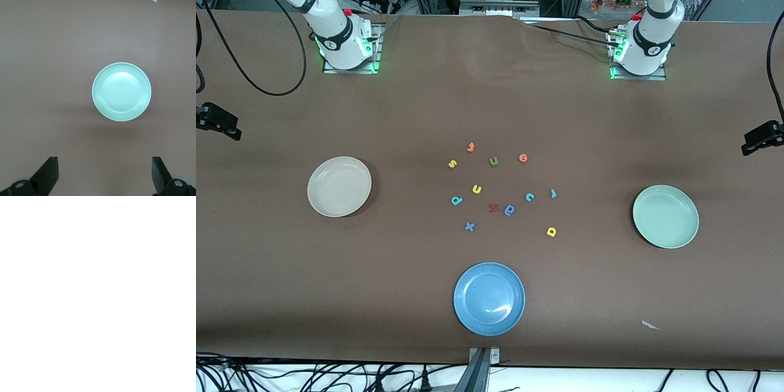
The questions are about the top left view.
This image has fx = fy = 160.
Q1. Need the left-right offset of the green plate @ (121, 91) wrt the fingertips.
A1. right by 3.1 cm

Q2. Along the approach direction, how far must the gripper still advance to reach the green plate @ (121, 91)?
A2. 39.2 cm

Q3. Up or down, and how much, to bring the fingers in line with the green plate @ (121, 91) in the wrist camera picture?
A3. up by 5.6 cm

